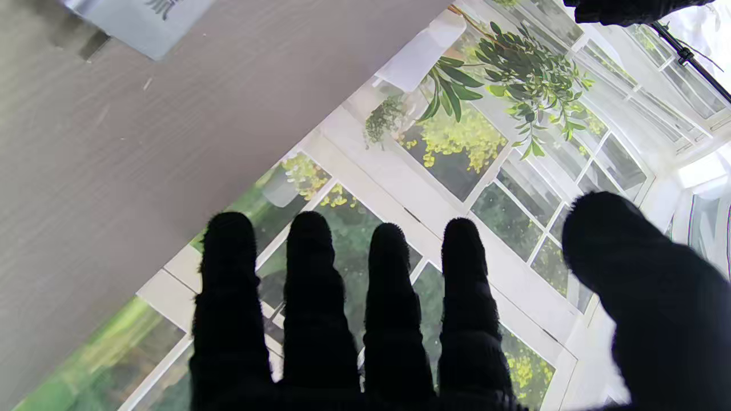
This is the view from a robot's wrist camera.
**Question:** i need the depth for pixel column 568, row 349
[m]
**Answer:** Somewhere near 0.629m.

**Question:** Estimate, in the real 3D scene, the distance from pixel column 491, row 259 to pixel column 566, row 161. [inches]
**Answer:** It comes to 13.8in.

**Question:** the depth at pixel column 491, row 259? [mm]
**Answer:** Close to 602mm.

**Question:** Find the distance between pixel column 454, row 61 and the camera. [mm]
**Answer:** 659mm from the camera.

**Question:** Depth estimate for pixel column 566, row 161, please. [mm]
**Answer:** Roughly 750mm from the viewpoint.

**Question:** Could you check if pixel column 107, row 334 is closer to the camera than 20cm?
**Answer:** No

